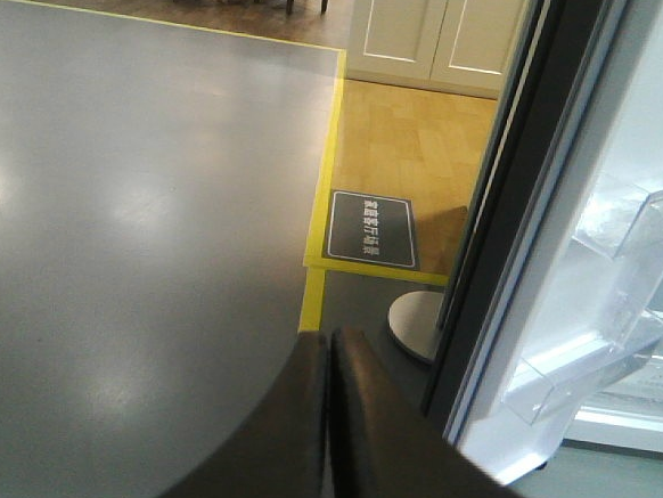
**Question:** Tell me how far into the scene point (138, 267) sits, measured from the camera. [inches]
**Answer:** Roughly 62.6 inches.

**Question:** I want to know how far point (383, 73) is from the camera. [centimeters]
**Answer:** 330.8 centimeters.

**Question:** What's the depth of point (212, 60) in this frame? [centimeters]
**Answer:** It's about 323.4 centimeters away.

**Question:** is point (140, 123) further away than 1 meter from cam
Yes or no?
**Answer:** Yes.

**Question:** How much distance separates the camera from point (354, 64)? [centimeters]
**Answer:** About 330.1 centimeters from the camera.

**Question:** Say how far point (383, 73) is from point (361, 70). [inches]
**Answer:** The distance is about 5.1 inches.

